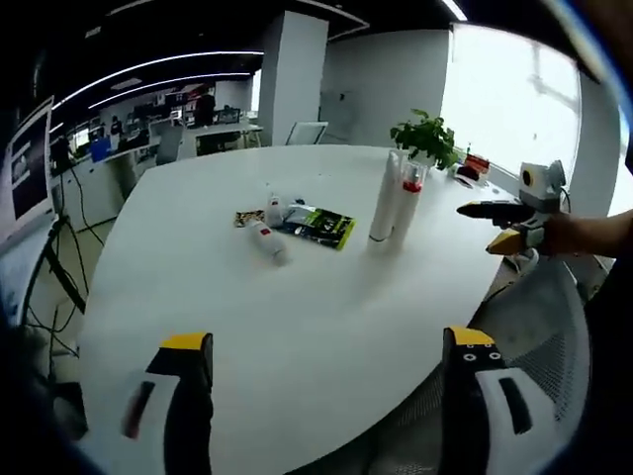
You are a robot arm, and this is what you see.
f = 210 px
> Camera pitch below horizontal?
roughly 35°
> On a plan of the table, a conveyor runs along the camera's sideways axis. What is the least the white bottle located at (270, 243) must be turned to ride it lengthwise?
roughly 45°
